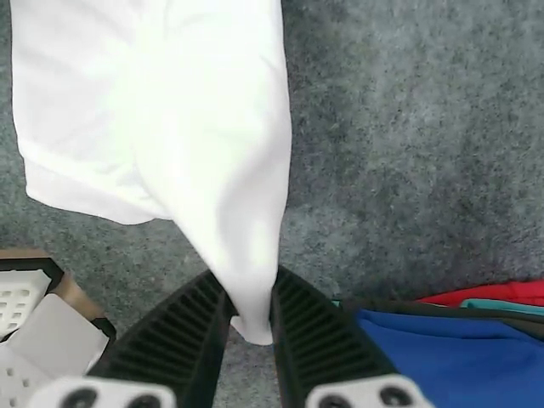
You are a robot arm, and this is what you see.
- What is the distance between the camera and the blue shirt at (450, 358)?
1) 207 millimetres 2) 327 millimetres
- 1
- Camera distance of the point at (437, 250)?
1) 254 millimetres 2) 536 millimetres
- 1
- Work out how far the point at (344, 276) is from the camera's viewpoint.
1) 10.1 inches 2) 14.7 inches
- 1
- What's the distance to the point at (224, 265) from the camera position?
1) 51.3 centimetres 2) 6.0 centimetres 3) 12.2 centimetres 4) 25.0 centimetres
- 3
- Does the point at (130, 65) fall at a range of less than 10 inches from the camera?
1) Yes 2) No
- 1
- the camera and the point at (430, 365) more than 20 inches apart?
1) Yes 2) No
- 2
